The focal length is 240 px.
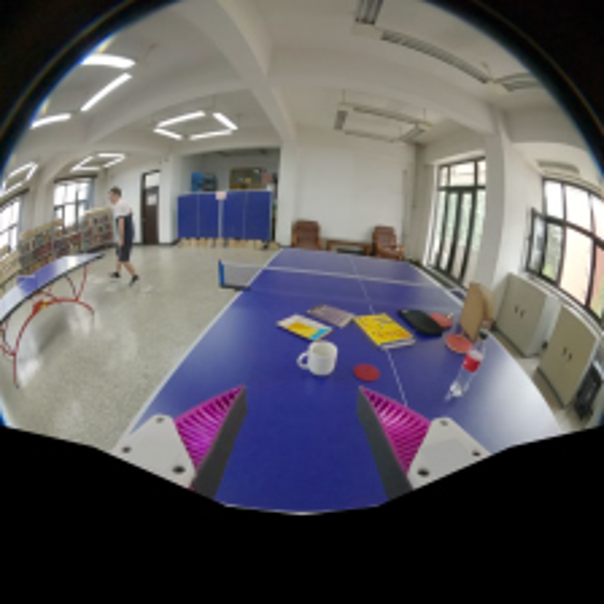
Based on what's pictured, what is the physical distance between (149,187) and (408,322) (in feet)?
27.742

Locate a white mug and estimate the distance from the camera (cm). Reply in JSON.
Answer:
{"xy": [319, 354], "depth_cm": 78.1}

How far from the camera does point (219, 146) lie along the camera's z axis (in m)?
5.319

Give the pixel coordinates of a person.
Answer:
(119,235)

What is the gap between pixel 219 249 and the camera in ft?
20.279

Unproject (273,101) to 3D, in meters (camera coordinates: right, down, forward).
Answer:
(-0.435, -3.040, 2.562)

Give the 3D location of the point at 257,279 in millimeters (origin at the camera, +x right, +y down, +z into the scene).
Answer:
(-303, -150, 1573)

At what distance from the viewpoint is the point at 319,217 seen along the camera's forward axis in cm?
612.0

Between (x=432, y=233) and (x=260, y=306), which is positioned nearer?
(x=260, y=306)

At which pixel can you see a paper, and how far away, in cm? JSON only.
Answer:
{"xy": [303, 327], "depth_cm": 101.2}

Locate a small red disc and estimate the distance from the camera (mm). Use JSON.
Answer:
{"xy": [370, 370], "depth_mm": 772}

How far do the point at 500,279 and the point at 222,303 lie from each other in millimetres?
4121

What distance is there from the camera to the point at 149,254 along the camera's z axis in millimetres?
5569

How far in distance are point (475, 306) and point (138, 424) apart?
1.496 meters

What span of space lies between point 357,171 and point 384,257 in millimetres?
2456

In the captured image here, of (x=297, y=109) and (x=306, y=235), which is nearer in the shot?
(x=297, y=109)

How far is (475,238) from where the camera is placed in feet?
11.845

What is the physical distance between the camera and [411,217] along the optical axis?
585.9 cm

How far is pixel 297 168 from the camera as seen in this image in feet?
18.473

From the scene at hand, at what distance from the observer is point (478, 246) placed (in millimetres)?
3553

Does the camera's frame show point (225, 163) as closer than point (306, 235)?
No
